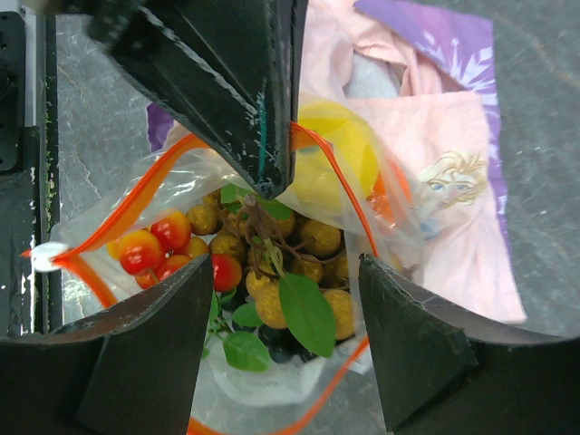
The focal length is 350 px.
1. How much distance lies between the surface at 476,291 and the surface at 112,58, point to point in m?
Approximately 0.324 m.
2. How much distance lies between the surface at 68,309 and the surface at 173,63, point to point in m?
Approximately 0.264 m.
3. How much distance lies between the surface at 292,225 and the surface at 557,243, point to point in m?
Approximately 0.302 m.
